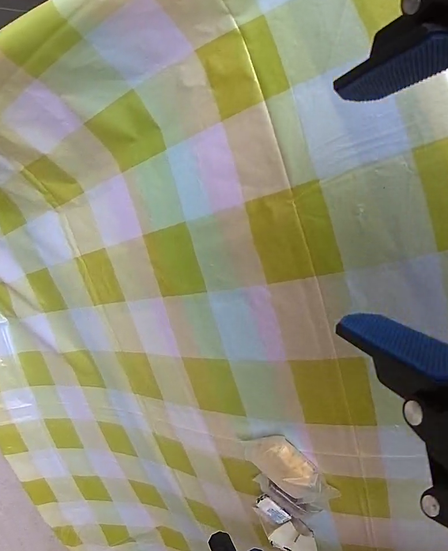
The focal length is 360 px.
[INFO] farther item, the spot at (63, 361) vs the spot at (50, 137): the spot at (63, 361)
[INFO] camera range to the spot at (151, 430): 404 millimeters
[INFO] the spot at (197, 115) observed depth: 233 millimeters
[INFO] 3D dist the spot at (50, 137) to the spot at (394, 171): 272 millimeters
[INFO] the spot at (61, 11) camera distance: 169 millimeters
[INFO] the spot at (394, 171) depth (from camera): 165 millimeters
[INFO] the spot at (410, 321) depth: 182 millimeters
